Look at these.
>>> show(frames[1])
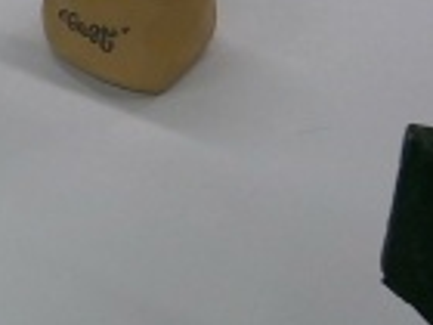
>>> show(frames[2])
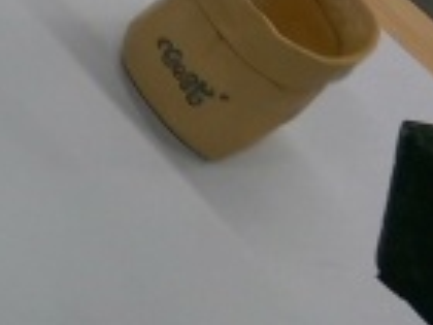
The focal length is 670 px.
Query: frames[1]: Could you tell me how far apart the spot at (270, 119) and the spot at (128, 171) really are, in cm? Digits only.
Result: 7.1
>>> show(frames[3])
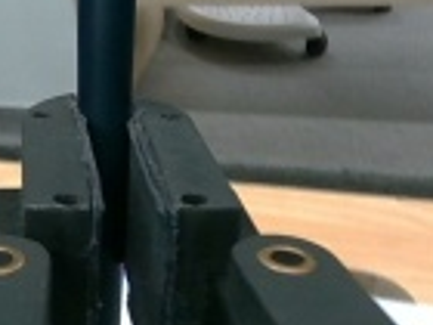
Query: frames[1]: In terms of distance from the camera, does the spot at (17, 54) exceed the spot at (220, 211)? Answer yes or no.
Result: Yes.
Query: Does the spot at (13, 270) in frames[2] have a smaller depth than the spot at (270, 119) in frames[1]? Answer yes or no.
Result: Yes.
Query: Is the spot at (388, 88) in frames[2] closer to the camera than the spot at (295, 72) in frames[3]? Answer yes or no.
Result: Yes.
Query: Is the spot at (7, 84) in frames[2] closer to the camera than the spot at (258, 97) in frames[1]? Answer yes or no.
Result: Yes.
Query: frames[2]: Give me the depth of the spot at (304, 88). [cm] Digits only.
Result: 27.8
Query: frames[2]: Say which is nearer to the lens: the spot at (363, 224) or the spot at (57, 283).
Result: spot at (57, 283)
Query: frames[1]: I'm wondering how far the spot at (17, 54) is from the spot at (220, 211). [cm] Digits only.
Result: 13.6
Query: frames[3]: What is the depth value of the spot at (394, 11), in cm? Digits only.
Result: 204.6
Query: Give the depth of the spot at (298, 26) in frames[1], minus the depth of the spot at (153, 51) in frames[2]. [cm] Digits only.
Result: 7.7
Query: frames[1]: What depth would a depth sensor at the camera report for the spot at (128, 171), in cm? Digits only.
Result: 28.7
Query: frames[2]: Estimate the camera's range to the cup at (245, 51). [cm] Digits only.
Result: 26.3
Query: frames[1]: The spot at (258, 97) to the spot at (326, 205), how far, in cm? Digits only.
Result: 6.5
